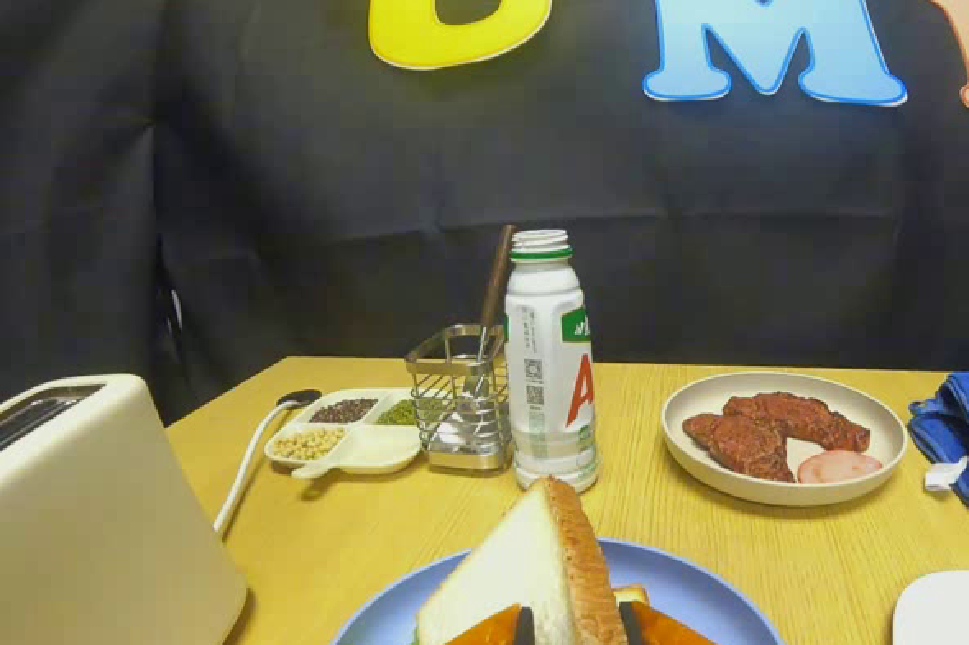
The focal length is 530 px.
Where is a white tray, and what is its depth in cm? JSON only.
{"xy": [378, 448], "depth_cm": 43.0}
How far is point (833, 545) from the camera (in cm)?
28.8
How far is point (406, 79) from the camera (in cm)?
60.1
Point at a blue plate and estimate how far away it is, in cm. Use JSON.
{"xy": [685, 588], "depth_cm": 23.9}
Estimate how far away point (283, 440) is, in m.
0.436
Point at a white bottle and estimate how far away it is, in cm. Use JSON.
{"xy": [546, 301], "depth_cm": 32.9}
